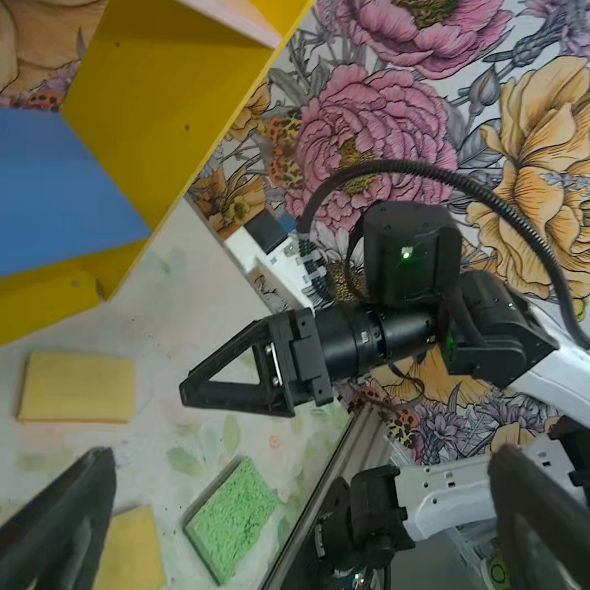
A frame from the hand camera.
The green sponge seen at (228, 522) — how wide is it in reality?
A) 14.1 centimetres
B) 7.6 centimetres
B
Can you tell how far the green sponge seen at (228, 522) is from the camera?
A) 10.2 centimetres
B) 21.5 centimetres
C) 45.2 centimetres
C
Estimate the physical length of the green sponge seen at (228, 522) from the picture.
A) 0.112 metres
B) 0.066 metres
A
